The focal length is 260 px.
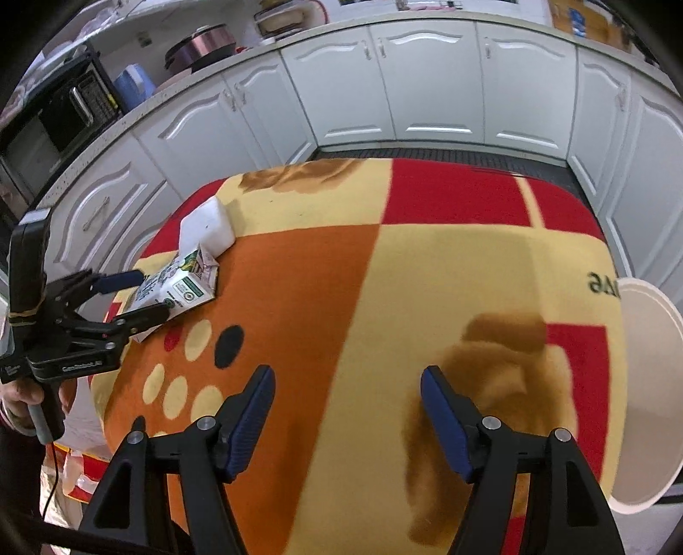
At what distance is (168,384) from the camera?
0.594 ft

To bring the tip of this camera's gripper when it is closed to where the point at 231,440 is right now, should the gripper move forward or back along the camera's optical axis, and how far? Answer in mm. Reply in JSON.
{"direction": "back", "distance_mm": 65}

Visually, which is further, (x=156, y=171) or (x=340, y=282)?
(x=156, y=171)

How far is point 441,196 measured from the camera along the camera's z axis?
0.204 metres

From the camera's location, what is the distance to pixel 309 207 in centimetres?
24.2

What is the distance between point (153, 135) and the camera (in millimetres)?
495

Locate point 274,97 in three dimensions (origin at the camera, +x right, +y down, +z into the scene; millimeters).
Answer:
(-320, -945, 907)

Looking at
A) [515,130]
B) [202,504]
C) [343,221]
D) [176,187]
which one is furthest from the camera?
[515,130]

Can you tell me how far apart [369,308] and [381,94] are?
4.187 feet

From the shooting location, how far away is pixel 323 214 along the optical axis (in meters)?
0.230

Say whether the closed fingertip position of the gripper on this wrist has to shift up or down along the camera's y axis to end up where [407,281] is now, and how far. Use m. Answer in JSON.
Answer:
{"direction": "up", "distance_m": 0.051}

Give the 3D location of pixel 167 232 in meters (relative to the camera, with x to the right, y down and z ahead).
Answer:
(-0.272, -0.110, 0.332)

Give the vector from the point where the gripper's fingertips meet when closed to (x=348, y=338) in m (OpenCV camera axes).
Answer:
(0.002, -0.015, 0.032)

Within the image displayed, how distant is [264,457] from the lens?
13.4cm

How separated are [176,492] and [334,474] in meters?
0.129

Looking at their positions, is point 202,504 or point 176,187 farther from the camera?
point 176,187

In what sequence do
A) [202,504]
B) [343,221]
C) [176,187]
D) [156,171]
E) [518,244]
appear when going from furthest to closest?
[176,187] > [156,171] > [343,221] > [518,244] > [202,504]

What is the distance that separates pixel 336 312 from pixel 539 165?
1401 millimetres

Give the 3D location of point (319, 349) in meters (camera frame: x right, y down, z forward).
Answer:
(-0.015, 0.029, 0.163)

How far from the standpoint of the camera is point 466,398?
0.283 ft

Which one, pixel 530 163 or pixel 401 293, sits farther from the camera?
pixel 530 163

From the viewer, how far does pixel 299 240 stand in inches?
8.67

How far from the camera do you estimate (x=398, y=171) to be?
0.238m

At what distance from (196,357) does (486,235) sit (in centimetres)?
24.5

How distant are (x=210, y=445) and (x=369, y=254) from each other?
0.529ft

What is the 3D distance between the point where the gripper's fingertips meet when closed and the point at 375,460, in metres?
0.049

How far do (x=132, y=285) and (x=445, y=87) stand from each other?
1306 mm
